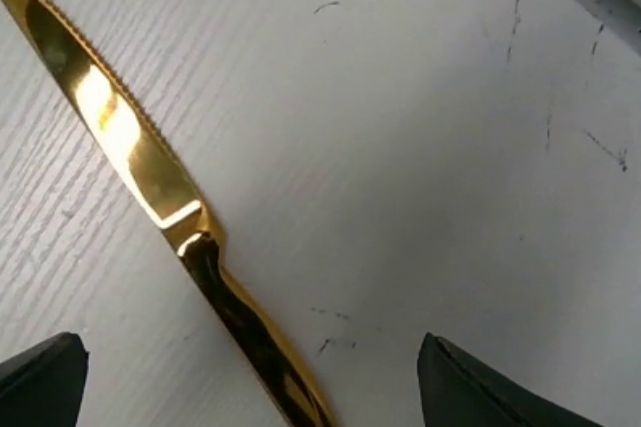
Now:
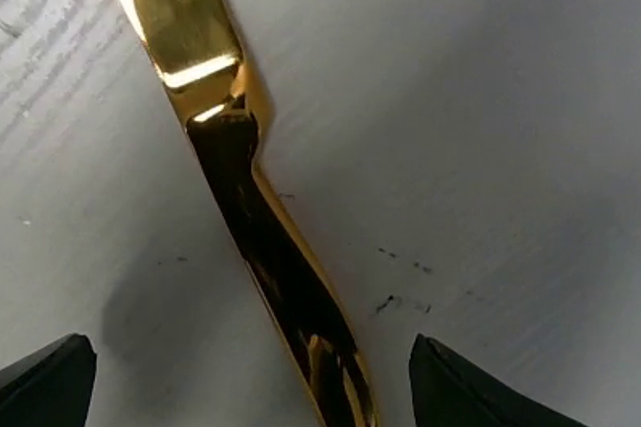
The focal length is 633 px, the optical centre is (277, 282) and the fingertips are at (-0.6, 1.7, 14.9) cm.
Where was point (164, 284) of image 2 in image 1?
[177, 357]
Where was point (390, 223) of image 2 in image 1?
[314, 290]
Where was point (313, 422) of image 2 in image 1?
out of view
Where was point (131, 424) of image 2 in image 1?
out of view
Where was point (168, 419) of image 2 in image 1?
out of view
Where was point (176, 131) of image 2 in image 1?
[171, 256]
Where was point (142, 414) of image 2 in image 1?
out of view
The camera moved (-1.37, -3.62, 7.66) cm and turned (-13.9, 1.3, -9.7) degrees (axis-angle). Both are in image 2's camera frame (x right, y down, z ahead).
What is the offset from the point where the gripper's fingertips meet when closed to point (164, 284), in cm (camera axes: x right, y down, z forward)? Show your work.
In image 1: (177, 357)
Lens distortion: small
With the camera's turn undone = (177, 357) rotated by (13.9, -1.3, 9.7) degrees = (164, 184)
Shift in y = 184 - 284 = -100 px
Pixels from centre = 184 - 282 = -98 px
Depth = (focal length * move down - pixels from centre * move ahead) / shift = (633 * (-3.62) - (-98) * 7.66) / (-100) = (-2291.46 - (-750.68)) / (-100) = -1540.78 / (-100) = 15.4 cm
Right of the camera = (x - centre x) * depth / focal length = (164 - 277) * 15.4 / 633 = -2.7 cm
Down from the camera = (y - centre y) * depth / focal length = (284 - 282) * 15.4 / 633 = 0.0 cm
Offset = (right, down, depth) - fingertips = (-2.7, 0.0, 15.4) - (-0.6, 1.7, 14.9) = (-2.1, -1.7, 0.5) cm
Between the fingers? no
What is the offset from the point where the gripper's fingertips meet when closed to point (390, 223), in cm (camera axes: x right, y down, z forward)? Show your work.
In image 1: (314, 290)
Lens distortion: small
With the camera's turn undone = (314, 290) rotated by (13.9, -1.3, 9.7) degrees = (312, 140)
Shift in y = 140 - 223 = -83 px
Pixels from centre = 140 - 282 = -142 px
Depth = (focal length * move down - pixels from centre * move ahead) / shift = (633 * (-3.62) - (-142) * 7.66) / (-83) = (-2291.46 - (-1087.72)) / (-83) = -1203.74 / (-83) = 14.5 cm
Right of the camera = (x - centre x) * depth / focal length = (390 - 277) * 14.5 / 633 = 2.6 cm
Down from the camera = (y - centre y) * depth / focal length = (223 - 282) * 14.5 / 633 = -1.4 cm
Offset = (right, down, depth) - fingertips = (2.6, -1.4, 14.5) - (-0.6, 1.7, 14.9) = (3.2, -3.1, -0.4) cm
Between the fingers? no
